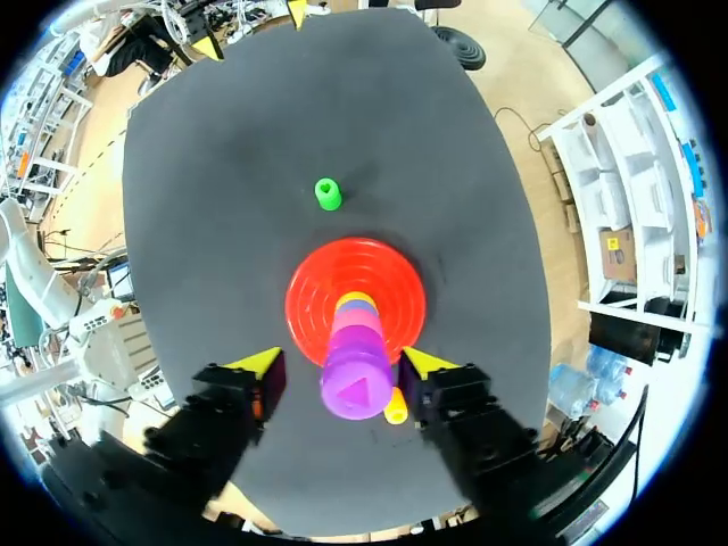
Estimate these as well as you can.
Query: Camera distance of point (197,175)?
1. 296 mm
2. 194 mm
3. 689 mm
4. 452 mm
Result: 1. 296 mm
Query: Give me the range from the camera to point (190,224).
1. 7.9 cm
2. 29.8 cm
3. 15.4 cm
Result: 2. 29.8 cm
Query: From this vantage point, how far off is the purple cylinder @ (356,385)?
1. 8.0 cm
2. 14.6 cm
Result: 1. 8.0 cm
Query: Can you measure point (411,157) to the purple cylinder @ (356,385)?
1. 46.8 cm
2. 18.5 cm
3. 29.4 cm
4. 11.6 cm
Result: 3. 29.4 cm
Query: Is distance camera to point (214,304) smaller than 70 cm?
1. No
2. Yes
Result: 2. Yes
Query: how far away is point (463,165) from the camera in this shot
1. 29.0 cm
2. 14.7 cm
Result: 1. 29.0 cm
